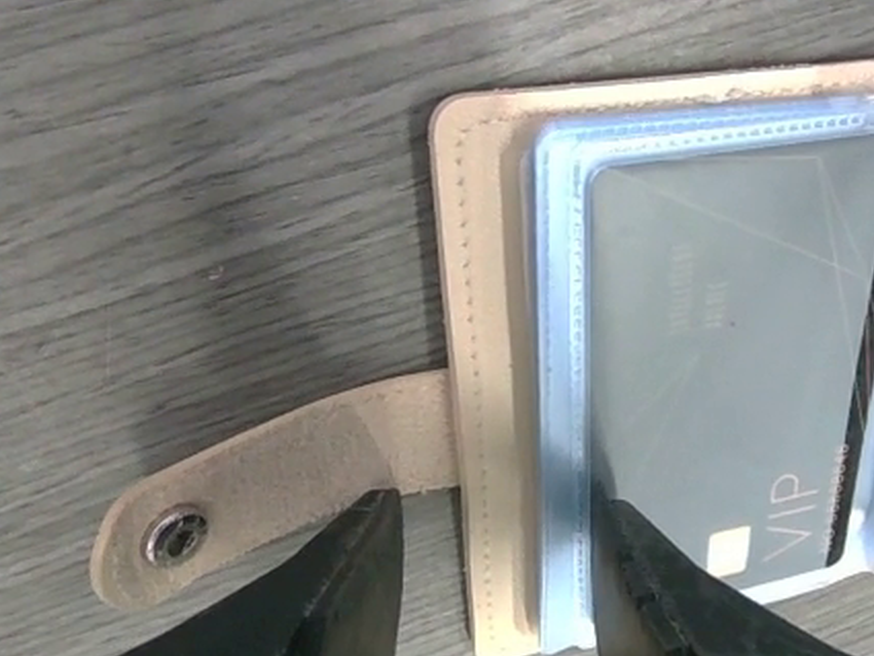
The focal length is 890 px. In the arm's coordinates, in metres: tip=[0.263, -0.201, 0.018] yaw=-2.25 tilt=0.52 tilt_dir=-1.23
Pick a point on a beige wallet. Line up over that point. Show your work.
Beige wallet: at (432, 430)
Going straight down, the gripper lands at: (482, 502)
Gap right in the picture ≈ -0.008 m
Gap up in the picture ≈ 0.014 m
Picture right, in the arm's axes = (cos(yaw), sin(yaw)) = (cos(-2.25), sin(-2.25)) = (-0.628, -0.778)
Picture up, in the arm's axes = (-sin(yaw), cos(yaw)) = (0.778, -0.628)
Move = gap right × picture right + gap up × picture up = -0.008 × (-0.628, -0.778) + 0.014 × (0.778, -0.628) = (0.016, -0.003) m
New position = tip + move = (0.263, -0.201) + (0.016, -0.003) = (0.279, -0.204) m
Distance to move = √(0.016² + (-0.003)²) = 0.016 m
Already lined up (within 0.02 m)? 0.016 < 0.02, so yes
